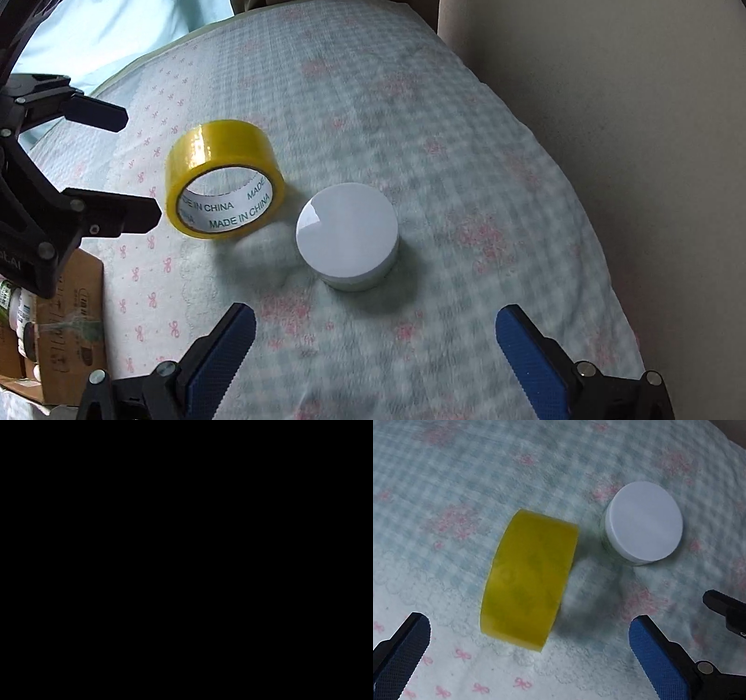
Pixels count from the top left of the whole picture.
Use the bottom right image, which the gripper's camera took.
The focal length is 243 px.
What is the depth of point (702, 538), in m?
0.209
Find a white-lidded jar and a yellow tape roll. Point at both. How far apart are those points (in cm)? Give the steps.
White-lidded jar: at (644, 527), depth ≈ 18.1 cm
Yellow tape roll: at (528, 578), depth ≈ 13.2 cm
Difference across the image ≈ 9.9 cm
Depth difference = 18.1 − 13.2 = 4.9 cm
Straight-line distance = √(difference across the image² + depth difference²) = √(9.9² + 4.9²) = 11.0 cm
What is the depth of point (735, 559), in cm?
19.9
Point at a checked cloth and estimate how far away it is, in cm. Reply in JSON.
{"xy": [490, 444], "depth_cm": 25.1}
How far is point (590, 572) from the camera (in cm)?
21.9
